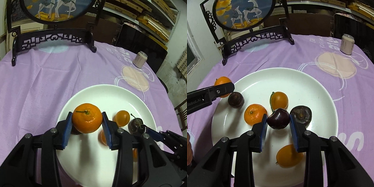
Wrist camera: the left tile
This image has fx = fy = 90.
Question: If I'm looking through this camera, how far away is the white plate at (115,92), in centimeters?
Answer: 23.5 centimeters

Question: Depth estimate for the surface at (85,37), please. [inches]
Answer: 15.3 inches

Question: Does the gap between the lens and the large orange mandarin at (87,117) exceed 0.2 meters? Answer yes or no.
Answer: no

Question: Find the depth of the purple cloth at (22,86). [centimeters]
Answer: 18.6 centimeters

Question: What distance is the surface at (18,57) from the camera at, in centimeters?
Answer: 24.5 centimeters

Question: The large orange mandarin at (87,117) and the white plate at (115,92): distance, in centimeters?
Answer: 15.6 centimeters

